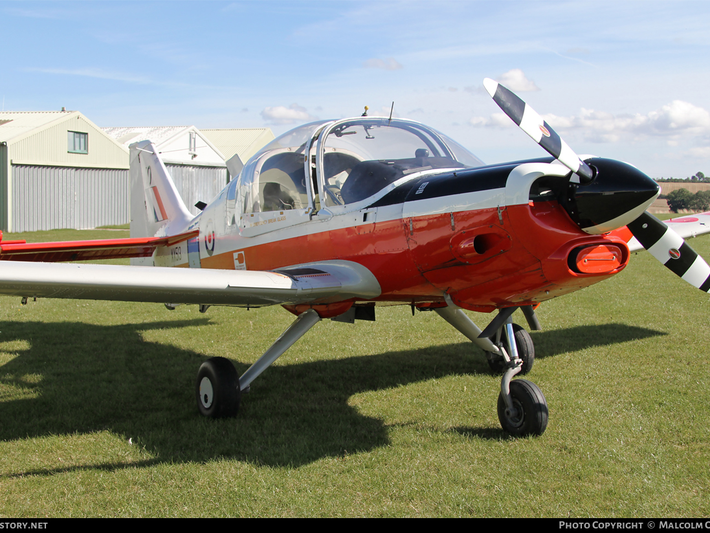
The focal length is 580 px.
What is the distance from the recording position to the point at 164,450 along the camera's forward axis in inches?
175

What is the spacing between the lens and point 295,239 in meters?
5.42

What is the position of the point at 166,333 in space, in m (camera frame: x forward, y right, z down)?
(8.82, -2.85, 1.02)

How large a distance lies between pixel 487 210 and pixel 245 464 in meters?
2.47

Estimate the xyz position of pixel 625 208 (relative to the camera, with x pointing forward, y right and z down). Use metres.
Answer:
(3.64, 1.70, -0.37)

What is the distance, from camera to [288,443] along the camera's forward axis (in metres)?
4.55

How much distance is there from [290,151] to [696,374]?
4.88 meters

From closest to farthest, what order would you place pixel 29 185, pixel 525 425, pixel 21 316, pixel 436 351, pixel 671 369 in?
pixel 525 425, pixel 671 369, pixel 436 351, pixel 21 316, pixel 29 185

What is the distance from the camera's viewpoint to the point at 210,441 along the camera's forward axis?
4.64 metres

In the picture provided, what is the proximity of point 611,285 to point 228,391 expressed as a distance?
10.3 meters

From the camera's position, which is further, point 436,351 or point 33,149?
point 33,149

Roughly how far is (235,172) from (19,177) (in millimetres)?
26466

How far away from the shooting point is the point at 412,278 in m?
4.61

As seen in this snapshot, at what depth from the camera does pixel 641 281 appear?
13184mm

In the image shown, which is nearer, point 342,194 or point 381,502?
point 381,502

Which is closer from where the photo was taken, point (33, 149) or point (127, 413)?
point (127, 413)

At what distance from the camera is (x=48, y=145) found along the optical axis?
3028 centimetres

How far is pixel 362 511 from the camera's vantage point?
3535 mm

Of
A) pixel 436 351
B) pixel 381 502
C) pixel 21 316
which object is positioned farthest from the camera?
pixel 21 316

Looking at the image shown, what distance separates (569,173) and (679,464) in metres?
2.21

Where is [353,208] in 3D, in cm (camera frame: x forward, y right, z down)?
(486, -2, -48)

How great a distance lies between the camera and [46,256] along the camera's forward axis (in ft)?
23.4

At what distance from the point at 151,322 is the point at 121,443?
5.43 metres
